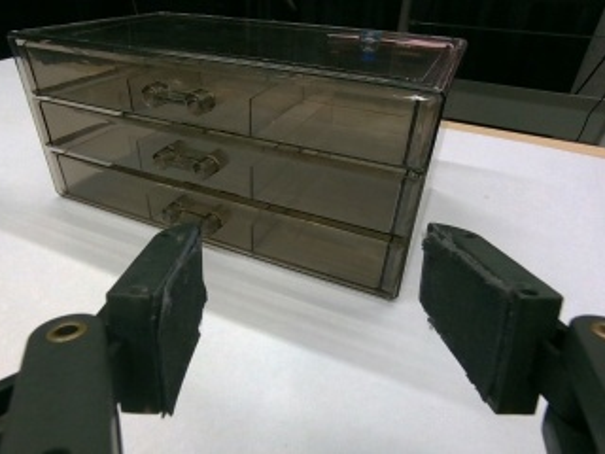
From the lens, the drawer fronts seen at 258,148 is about 194 millimetres away.
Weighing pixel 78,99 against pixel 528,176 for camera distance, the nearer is pixel 78,99.
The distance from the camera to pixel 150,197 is 238 millimetres.
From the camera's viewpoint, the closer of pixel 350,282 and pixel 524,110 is pixel 350,282.
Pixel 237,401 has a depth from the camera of 157 millimetres.
